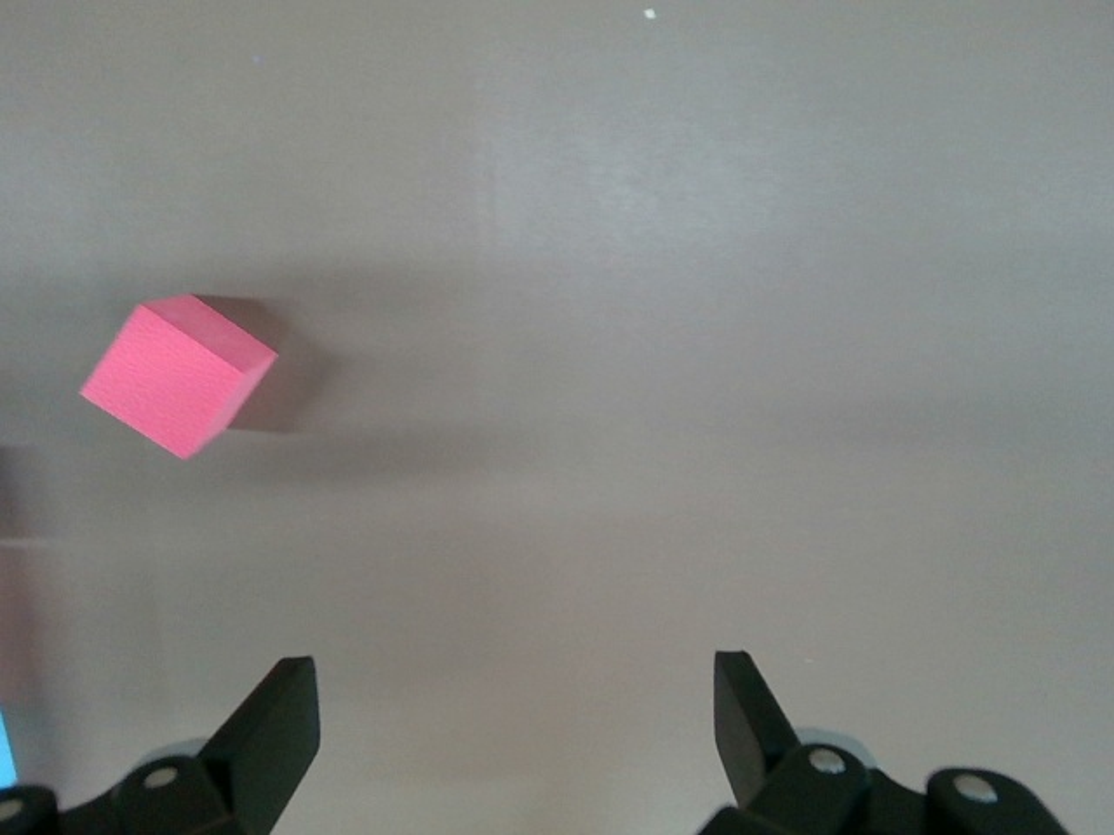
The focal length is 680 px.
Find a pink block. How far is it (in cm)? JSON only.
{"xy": [176, 374], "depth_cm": 34.5}
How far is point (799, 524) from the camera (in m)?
0.476
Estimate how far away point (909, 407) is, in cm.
46.1
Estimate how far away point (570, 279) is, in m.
0.415
